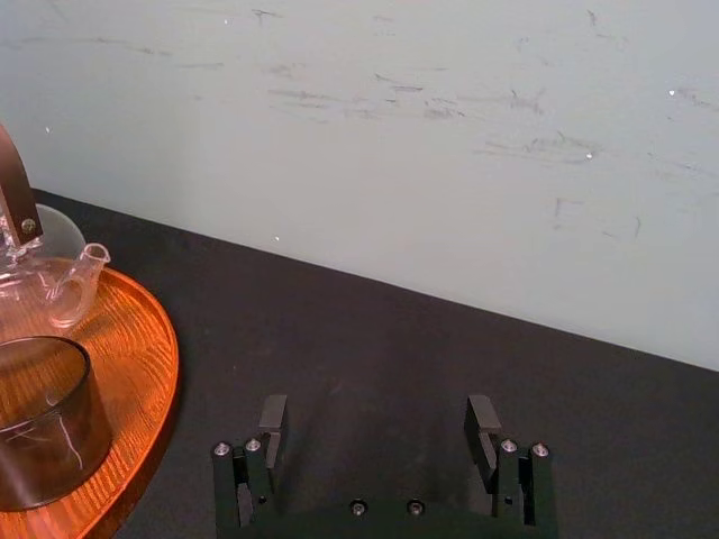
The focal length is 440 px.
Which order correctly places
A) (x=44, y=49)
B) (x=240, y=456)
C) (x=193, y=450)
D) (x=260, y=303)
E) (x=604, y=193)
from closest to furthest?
(x=240, y=456)
(x=193, y=450)
(x=604, y=193)
(x=260, y=303)
(x=44, y=49)

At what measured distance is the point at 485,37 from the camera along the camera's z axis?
318mm

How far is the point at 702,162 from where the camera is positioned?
1.034 feet

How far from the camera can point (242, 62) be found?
1.263 ft

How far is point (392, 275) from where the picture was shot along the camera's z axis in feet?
1.445

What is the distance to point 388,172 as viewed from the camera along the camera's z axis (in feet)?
1.284

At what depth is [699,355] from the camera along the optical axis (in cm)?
38.5

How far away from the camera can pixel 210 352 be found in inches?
13.38

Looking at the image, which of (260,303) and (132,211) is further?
(132,211)

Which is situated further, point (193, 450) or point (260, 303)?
point (260, 303)

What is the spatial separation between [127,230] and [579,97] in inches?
18.06

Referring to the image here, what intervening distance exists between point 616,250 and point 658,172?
6.8 cm

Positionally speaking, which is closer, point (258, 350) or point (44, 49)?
point (258, 350)

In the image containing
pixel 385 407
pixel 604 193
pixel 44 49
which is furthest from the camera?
pixel 44 49

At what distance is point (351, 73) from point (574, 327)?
299 millimetres

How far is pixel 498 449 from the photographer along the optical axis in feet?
0.497

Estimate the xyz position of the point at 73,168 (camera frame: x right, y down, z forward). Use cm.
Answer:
(-33.8, -12.6, 51.4)

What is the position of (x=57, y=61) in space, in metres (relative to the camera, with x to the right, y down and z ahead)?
(-0.310, -0.220, 0.447)

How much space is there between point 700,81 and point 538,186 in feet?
0.394

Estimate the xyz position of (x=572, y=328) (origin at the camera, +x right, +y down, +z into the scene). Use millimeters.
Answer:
(194, 48, 407)

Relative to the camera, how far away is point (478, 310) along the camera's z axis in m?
0.421

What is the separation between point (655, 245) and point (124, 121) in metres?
0.512

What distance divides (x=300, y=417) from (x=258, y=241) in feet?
0.761
